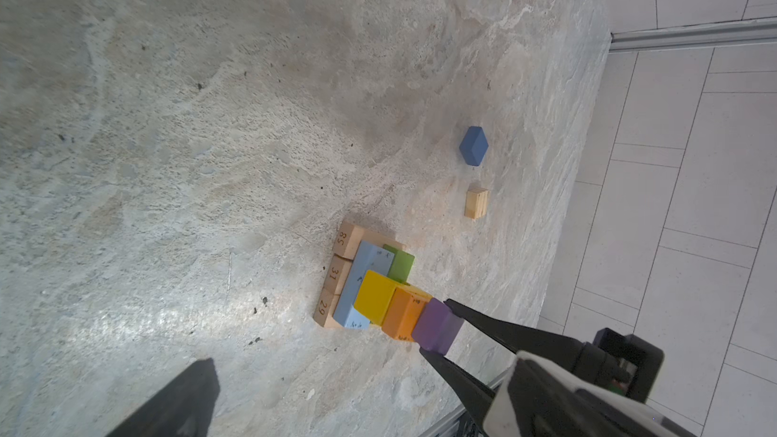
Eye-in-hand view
If this scene were split into depth-ordered layers for compositing, would the layer for the yellow bar sit above the layer for the dark-blue cube at column 473, row 145? yes
With only the camera's flash as light, would the dark-blue cube at column 473, row 145 receive less flash light than the yellow bar? yes
As the camera sees it, are both 'the gripper isn't right of the short tan block at column 476, row 203' and 'the short tan block at column 476, row 203 isn't left of the gripper' true? yes
